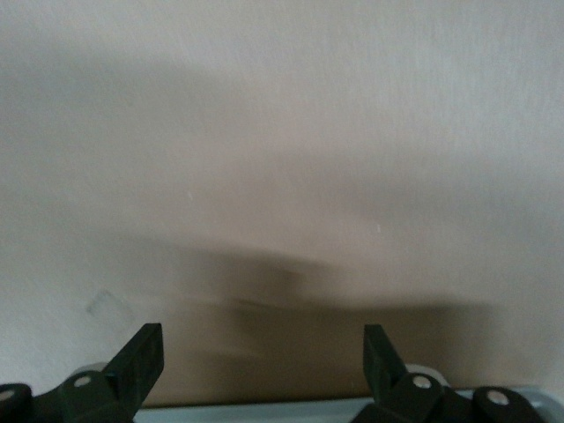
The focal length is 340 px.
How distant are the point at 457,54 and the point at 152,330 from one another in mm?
173

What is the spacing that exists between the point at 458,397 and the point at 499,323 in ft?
0.368

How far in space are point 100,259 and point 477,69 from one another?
0.200 metres

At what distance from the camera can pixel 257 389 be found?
0.693 ft

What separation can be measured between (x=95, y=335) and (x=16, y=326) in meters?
0.044

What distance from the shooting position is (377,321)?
193 millimetres

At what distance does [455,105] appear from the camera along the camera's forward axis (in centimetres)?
15.0

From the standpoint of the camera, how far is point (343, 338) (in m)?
0.197

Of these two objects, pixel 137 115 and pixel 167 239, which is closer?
pixel 137 115

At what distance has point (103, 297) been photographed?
0.185m

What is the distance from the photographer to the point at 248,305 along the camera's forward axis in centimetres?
18.8

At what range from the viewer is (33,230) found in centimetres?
17.0

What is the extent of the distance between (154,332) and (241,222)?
0.206ft

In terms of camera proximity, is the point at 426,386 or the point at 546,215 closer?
the point at 426,386

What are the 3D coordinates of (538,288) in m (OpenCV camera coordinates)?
(0.140, 0.040, 0.186)

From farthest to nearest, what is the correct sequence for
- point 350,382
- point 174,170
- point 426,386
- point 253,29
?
point 350,382 > point 174,170 > point 253,29 > point 426,386

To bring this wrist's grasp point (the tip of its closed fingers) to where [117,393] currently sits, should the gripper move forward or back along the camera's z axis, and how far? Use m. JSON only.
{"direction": "back", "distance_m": 0.050}

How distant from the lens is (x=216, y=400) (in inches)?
8.46

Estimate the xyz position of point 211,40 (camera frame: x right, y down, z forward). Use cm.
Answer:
(-3.0, -7.2, 14.0)

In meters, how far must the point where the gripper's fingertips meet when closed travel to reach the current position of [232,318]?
0.033

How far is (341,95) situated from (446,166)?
6.0 centimetres

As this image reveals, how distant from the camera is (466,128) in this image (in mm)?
154

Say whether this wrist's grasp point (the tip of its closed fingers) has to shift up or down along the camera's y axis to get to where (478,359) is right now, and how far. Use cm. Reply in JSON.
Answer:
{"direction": "down", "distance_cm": 2.5}

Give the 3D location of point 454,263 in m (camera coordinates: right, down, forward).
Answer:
(0.089, 0.025, 0.179)

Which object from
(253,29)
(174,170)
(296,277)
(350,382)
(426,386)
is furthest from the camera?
(350,382)

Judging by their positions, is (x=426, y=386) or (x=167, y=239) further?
(x=167, y=239)

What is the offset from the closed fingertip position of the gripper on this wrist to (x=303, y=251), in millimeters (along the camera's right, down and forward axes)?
(20, -44, 12)
